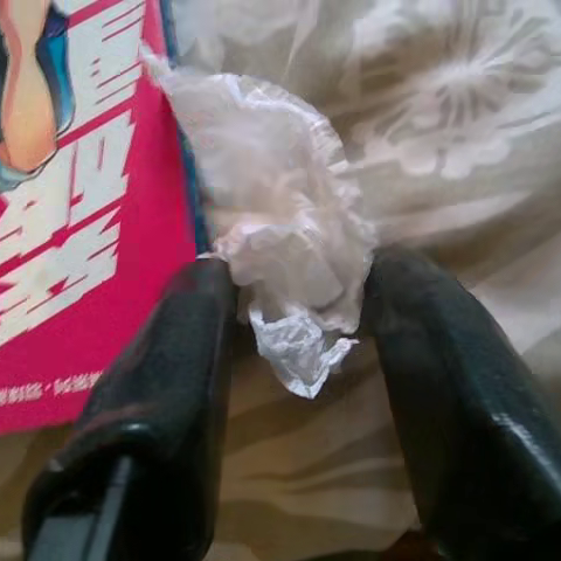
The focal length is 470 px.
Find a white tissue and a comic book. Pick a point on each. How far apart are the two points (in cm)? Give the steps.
White tissue: pixel (295, 240), depth: about 10.3 cm
Comic book: pixel (53, 209), depth: about 10.8 cm
Offset in the image plane: about 5.6 cm
Depth offset = 10.8 - 10.3 = 0.5 cm
Distance = sqrt(offset in the image plane^2 + depth offset^2) = sqrt(5.6^2 + 0.5^2) = 5.6 cm
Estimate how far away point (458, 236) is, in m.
0.101
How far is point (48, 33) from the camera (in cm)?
11.9
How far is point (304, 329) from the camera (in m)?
0.098
